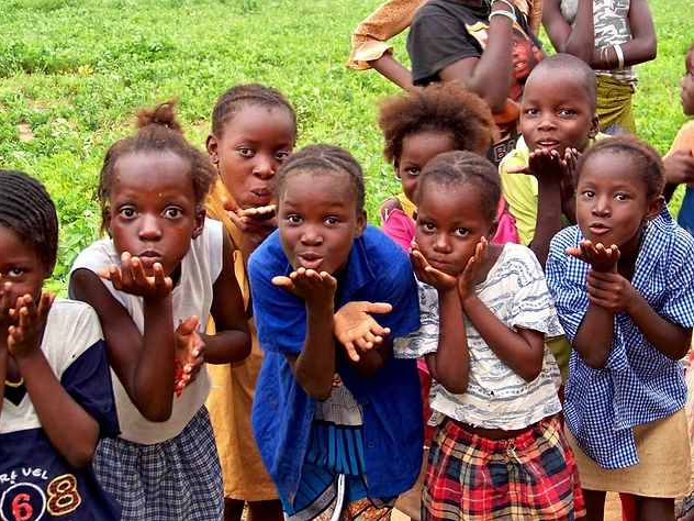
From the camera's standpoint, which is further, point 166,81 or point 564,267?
point 166,81

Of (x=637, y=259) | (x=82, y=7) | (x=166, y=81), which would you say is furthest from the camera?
(x=82, y=7)

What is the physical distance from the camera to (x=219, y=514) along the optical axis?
266cm

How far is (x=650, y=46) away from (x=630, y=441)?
7.56ft

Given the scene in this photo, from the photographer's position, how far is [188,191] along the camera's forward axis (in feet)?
7.98

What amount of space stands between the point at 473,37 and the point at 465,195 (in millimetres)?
1379

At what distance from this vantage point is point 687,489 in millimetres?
2927

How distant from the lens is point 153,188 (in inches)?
93.2

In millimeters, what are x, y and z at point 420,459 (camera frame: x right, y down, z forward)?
(218, 595, 2615)

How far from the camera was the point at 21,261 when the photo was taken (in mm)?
2109

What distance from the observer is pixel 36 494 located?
211 cm

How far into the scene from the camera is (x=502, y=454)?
8.60 feet

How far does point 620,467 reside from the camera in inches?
111

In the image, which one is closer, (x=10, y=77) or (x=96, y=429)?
(x=96, y=429)

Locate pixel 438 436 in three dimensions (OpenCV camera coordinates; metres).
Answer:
(0.29, 0.55, 2.73)

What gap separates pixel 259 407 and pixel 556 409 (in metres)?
0.90

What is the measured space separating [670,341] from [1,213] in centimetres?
193

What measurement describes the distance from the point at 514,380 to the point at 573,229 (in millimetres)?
583

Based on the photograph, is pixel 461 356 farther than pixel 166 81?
No

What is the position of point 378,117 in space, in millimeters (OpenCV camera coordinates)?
(112, -511, 3127)

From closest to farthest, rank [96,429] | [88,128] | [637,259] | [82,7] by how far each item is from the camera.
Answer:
1. [96,429]
2. [637,259]
3. [88,128]
4. [82,7]

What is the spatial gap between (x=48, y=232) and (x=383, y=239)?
0.91m

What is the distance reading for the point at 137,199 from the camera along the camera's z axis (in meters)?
2.36
